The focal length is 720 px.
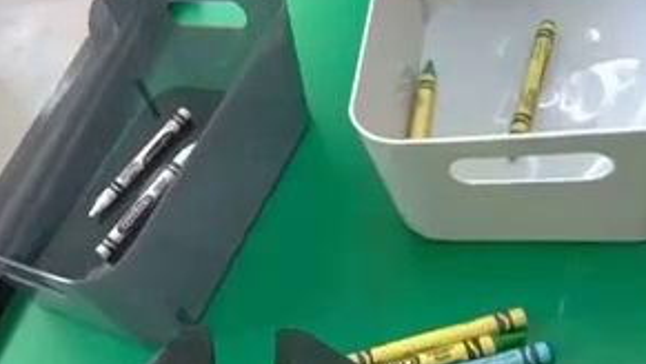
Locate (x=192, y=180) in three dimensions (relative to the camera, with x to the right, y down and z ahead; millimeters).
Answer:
(-61, -1, 331)

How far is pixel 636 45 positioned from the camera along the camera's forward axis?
1.328ft

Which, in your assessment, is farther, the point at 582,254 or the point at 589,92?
the point at 589,92

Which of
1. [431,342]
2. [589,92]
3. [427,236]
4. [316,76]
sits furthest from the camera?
[316,76]

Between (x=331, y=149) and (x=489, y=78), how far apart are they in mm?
91

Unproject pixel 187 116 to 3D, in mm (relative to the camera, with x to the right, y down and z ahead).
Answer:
(-86, -41, 450)

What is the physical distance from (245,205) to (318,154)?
0.193 feet

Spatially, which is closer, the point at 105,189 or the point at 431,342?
the point at 431,342

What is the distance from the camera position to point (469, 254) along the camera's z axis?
1.161ft

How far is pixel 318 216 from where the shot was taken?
0.39 meters

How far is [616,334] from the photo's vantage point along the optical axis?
0.32 m

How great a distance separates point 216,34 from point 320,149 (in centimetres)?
9.4

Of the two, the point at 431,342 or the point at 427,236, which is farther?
the point at 427,236

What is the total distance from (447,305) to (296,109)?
14.0 centimetres

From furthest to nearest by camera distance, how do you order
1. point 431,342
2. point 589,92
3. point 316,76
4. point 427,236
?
point 316,76 → point 589,92 → point 427,236 → point 431,342

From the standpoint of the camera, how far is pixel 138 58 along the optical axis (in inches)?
18.27

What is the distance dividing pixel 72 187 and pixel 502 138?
26.9cm

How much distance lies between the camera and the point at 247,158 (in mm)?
374

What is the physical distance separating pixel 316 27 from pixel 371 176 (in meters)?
0.14

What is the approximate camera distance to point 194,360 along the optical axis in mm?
88

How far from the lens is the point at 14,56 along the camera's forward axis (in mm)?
2166

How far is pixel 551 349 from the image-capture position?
310 mm

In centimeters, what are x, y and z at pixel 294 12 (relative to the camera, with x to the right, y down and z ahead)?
(-2.2, -11.5, 50.4)
